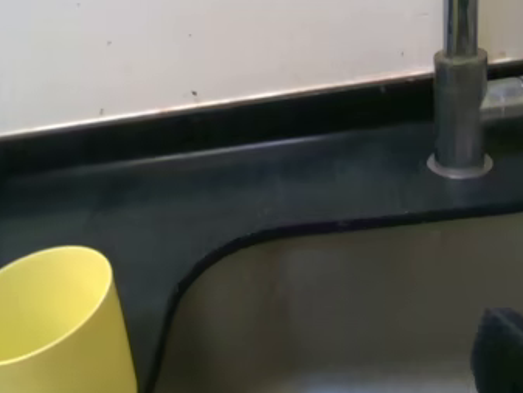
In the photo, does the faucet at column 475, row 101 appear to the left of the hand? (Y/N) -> N.
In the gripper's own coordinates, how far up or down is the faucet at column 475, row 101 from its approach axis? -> 75 millimeters down.
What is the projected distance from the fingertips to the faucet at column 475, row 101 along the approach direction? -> 283 millimeters.
